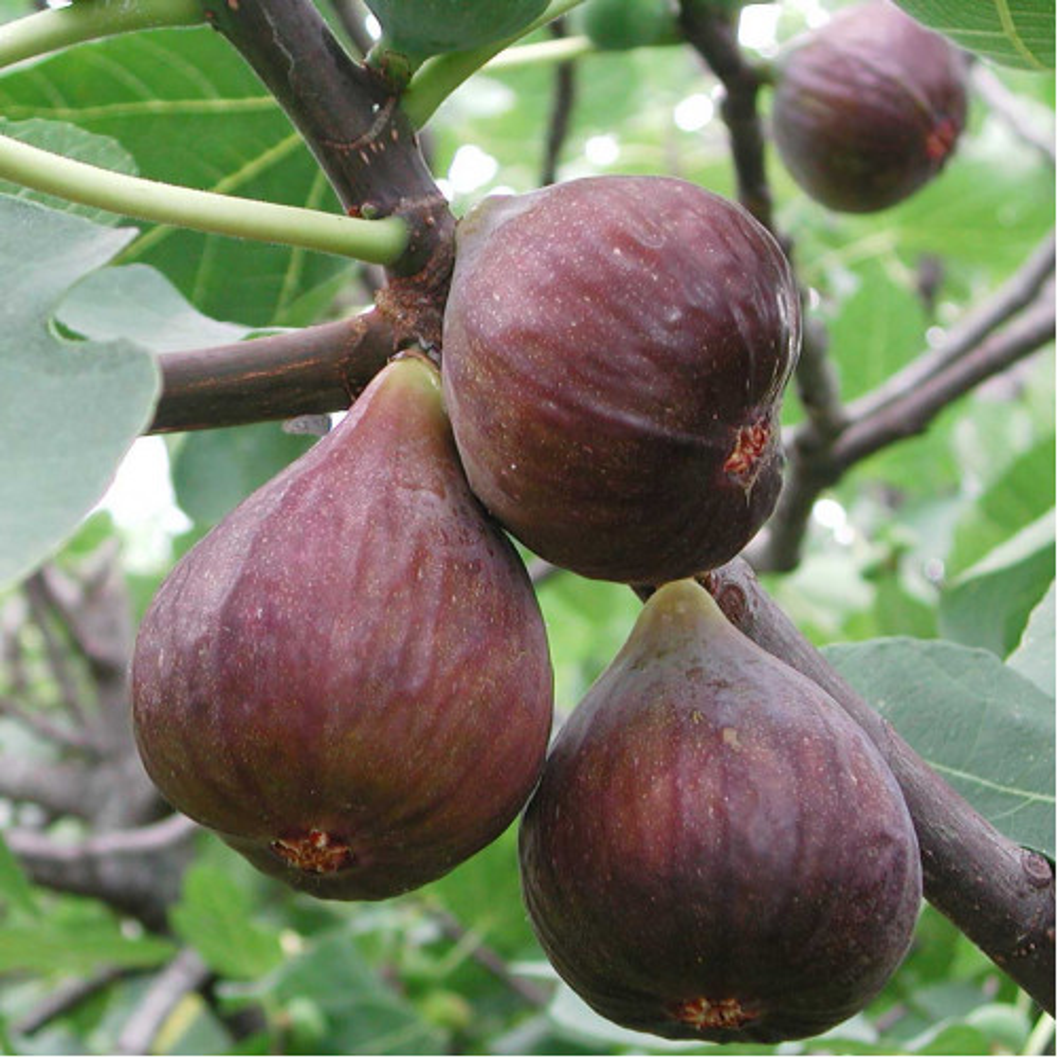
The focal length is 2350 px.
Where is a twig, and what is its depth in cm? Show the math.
Location: (271, 375)
Edge pixels: (157, 407), (394, 343)
Size in the image = sqrt((394 - 157)**2 + (407 - 343)**2) = 245 px
True size ~ 2.9 cm
Distance from the camera = focal length * true size / size in the image = 2350 * 2.9 / 245 = 27.8 cm
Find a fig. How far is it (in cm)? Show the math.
Location: (352, 663)
Edge pixels: (309, 891), (407, 358)
Size in the image = sqrt((407 - 309)**2 + (891 - 358)**2) = 542 px
True size ~ 6.0 cm
Distance from the camera = focal length * true size / size in the image = 2350 * 6.0 / 542 = 26.0 cm
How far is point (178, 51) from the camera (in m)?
0.360
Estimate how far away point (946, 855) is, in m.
0.297
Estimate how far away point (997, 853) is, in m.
0.300
